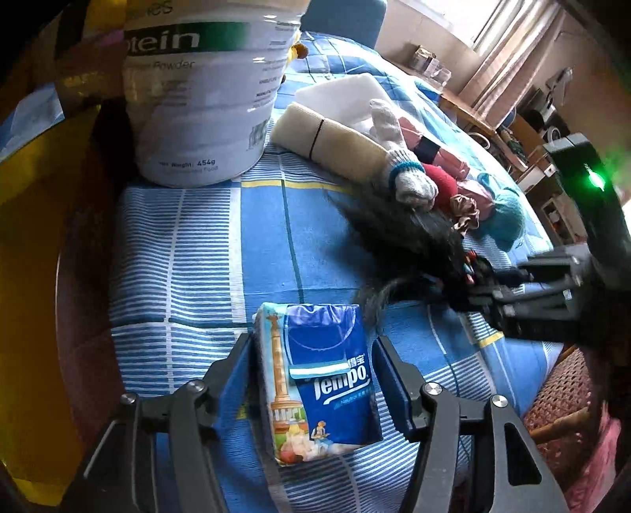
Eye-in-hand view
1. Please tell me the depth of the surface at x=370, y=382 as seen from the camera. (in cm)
10.3cm.
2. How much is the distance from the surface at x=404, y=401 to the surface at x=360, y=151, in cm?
19.1cm.
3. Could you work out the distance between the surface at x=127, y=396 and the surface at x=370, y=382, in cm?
10.3cm.
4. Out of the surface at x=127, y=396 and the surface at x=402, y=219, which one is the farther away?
The surface at x=402, y=219.
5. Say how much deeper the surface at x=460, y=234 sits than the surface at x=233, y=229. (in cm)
2.9cm.
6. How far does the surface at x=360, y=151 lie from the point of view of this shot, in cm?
18.8cm.
